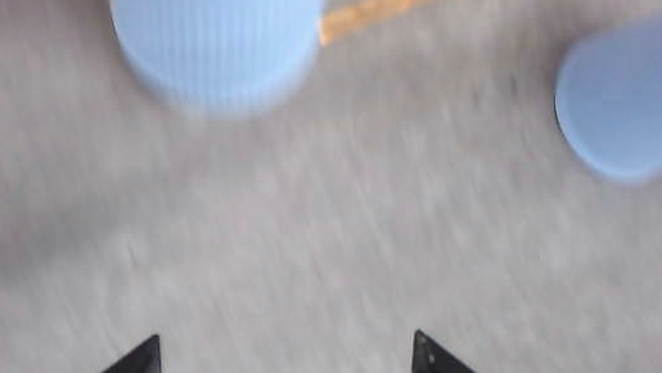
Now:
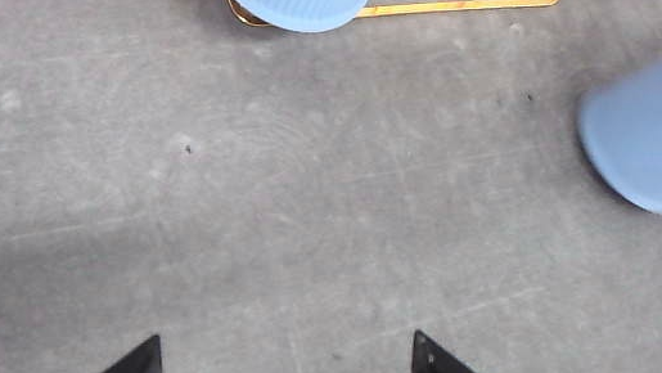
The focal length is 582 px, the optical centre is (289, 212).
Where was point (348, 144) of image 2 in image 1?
[308, 197]
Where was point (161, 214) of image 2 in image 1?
[119, 331]
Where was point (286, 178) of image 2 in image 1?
[245, 255]
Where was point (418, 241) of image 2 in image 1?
[398, 286]
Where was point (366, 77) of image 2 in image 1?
[319, 111]
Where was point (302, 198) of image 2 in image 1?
[266, 273]
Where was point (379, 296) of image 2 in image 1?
[363, 356]
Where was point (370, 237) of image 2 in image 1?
[346, 295]
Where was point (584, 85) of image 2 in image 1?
[576, 46]
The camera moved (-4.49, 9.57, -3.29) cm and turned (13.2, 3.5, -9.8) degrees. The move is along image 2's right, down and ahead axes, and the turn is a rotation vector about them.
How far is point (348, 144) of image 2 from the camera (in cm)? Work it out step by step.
Same point in image 1: (308, 197)
Lens distortion: small
Without the rotation = (308, 197) rotated by (-13.2, -3.5, 9.8) degrees = (263, 333)
Disparity in y = 333 - 144 = 189 px
Pixels from centre = 333 - 212 = 121 px
Depth = (focal length · move down - pixels from centre · move ahead) / disparity = (582 · 9.57 - 121 · (-3.29)) / 189 = (5569.74 - (-398.09)) / 189 = 5967.83 / 189 = 31.6 cm
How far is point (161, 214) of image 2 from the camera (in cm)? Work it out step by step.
Same point in image 1: (119, 331)
Lens distortion: small
Without the rotation = (119, 331) rotated by (-13.2, -3.5, 9.8) degrees = (34, 446)
Disparity in y = 446 - 214 = 232 px
Pixels from centre = 446 - 212 = 234 px
Depth = (focal length · move down - pixels from centre · move ahead) / disparity = (582 · 9.57 - 234 · (-3.29)) / 232 = (5569.74 - (-769.86)) / 232 = 6339.6 / 232 = 27.3 cm
